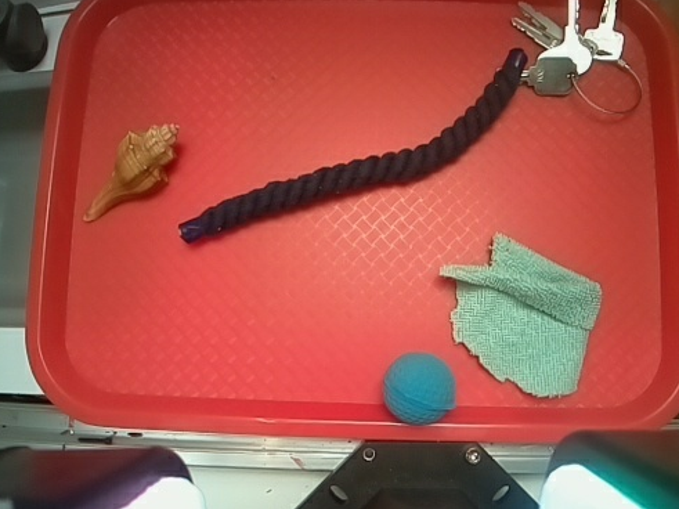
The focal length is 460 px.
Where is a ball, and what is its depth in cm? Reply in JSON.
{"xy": [419, 389], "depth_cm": 24.6}
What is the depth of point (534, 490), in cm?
27.3
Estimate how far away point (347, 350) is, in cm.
28.4
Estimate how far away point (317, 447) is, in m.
0.281
